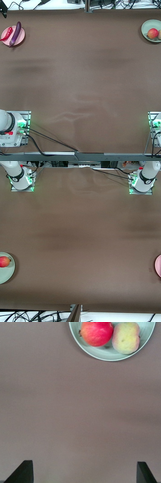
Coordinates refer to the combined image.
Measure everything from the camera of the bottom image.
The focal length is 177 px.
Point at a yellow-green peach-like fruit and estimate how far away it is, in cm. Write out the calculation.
Location: (125, 336)
Edges: (112, 337), (139, 337)
Size in pixels = 139 - 112 = 27 px
True size ~ 6.6 cm
Depth = focal length * true size / size in pixels = 177 * 6.6 / 27 = 43.3 cm
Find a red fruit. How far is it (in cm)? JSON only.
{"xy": [97, 329], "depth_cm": 41.7}
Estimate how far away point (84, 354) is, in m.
0.507
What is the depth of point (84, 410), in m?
0.567
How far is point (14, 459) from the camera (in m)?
0.635
